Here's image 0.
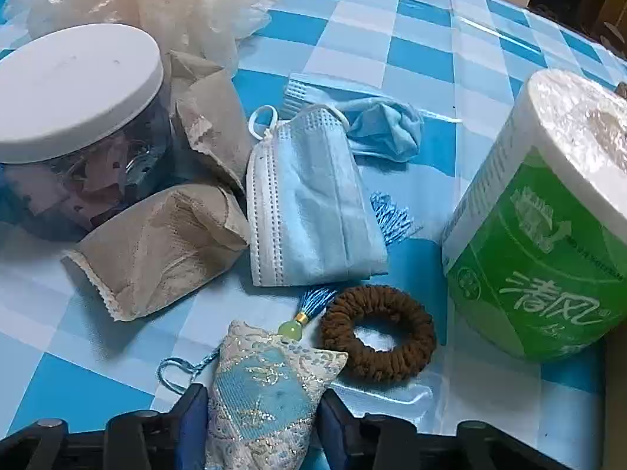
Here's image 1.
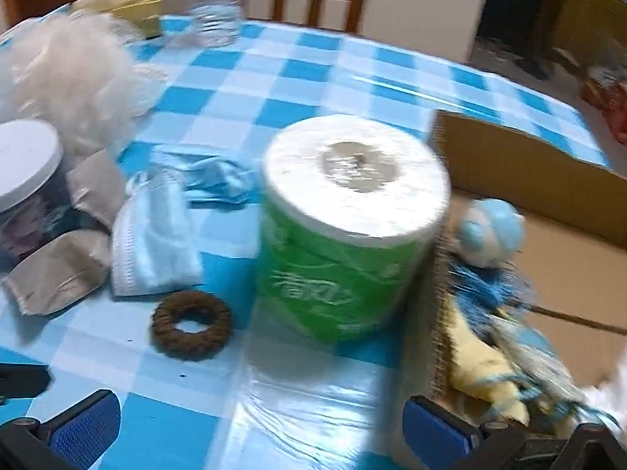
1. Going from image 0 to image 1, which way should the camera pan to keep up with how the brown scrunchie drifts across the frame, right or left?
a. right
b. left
b.
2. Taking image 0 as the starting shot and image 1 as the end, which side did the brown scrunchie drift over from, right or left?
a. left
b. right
b.
